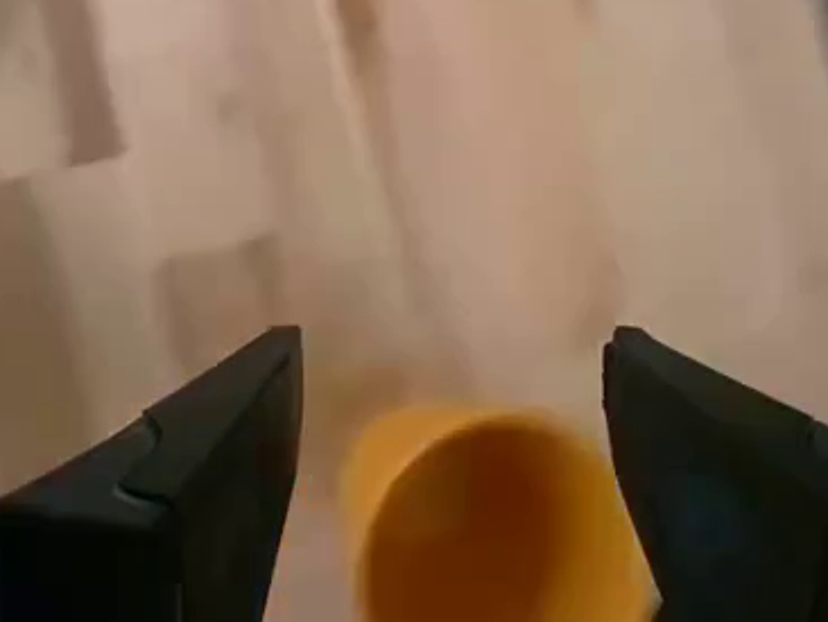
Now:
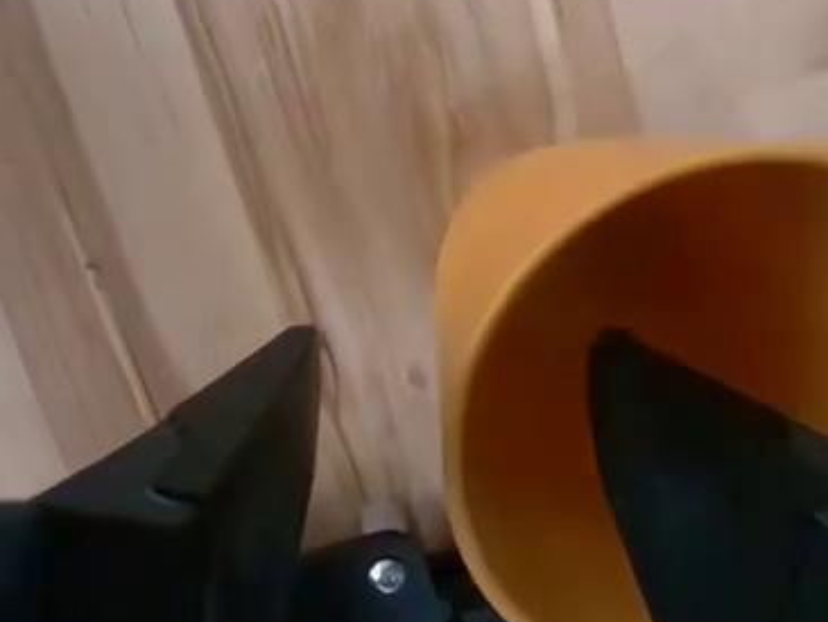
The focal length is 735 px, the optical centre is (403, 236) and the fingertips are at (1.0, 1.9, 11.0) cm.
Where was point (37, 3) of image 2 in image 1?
[72, 296]
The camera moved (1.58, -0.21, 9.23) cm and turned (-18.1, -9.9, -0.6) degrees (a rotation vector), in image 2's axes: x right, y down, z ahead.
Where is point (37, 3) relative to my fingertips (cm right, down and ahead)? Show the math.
In image 1: (72, 296)
Lens distortion: small
Corrected for the turn = (72, 296) rotated by (18.1, 9.9, 0.6) degrees = (210, 61)
Disparity in x = 210 - 37 = 173 px
Pixels from centre = 210 - 403 = -193 px
Depth = (focal length * move right - pixels from centre * move ahead) / disparity = (735 * 1.58 - (-193) * 9.23) / 173 = (1161.3 - (-1781.39)) / 173 = 2942.69 / 173 = 17.0 cm
Right of the camera: about -8.6 cm
Down from the camera: about -5.5 cm
Offset = (right, down, depth) - fingertips = (-8.6, -5.5, 17.0) - (1.0, 1.9, 11.0) = (-9.6, -7.4, 6.0) cm
Would the fingertips close on that exact spot? no
